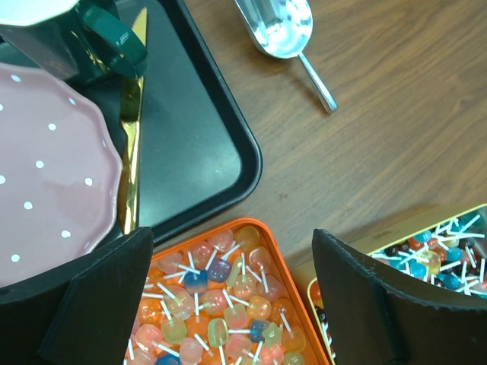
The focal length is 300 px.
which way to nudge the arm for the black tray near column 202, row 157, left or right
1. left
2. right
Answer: 1
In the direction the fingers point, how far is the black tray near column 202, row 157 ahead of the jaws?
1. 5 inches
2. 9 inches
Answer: 1
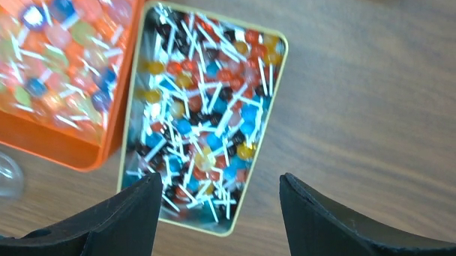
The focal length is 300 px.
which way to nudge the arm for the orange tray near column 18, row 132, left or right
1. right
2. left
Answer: 2
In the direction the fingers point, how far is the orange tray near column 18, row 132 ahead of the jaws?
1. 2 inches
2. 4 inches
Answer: 2
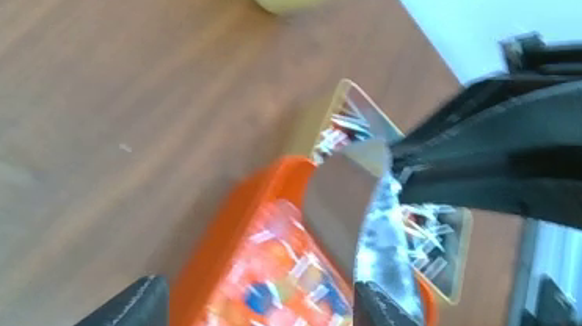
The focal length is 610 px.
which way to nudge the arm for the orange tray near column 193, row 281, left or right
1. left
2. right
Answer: 1
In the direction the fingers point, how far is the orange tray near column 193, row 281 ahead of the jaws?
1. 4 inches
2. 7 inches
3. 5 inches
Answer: 3
